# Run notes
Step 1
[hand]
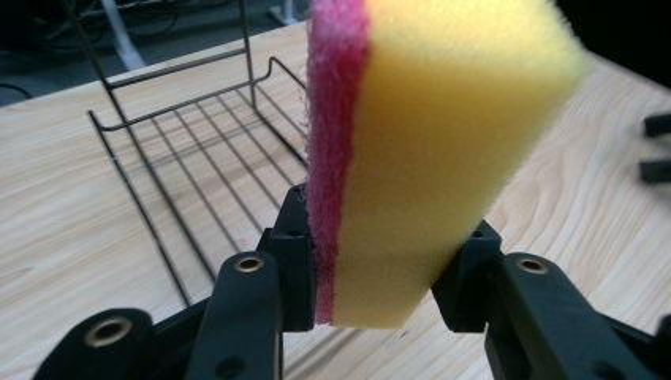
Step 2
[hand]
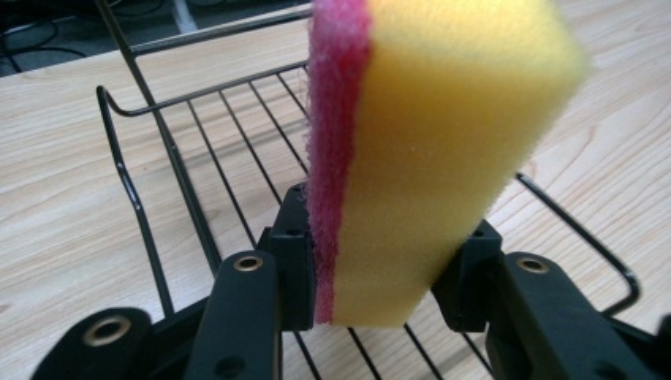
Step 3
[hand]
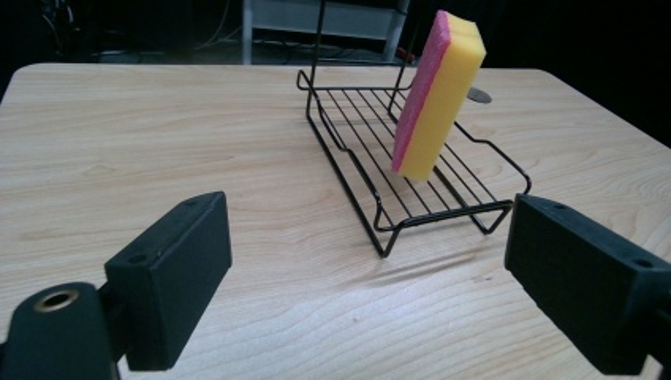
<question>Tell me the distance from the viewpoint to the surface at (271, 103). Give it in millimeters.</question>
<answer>Around 385 mm.</answer>
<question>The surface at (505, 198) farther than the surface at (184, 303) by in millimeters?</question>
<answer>Around 274 mm.</answer>
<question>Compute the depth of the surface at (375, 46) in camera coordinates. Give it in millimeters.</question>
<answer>Around 2111 mm.</answer>
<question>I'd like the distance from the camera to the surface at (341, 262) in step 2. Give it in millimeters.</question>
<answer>Around 67 mm.</answer>
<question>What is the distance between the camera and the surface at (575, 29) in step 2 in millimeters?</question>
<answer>Around 316 mm.</answer>
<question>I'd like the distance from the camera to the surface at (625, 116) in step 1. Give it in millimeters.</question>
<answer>Around 378 mm.</answer>
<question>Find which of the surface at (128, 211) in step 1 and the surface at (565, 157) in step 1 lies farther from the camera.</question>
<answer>The surface at (565, 157) in step 1.</answer>
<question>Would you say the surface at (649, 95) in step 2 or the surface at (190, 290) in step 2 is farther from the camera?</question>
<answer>The surface at (649, 95) in step 2.</answer>
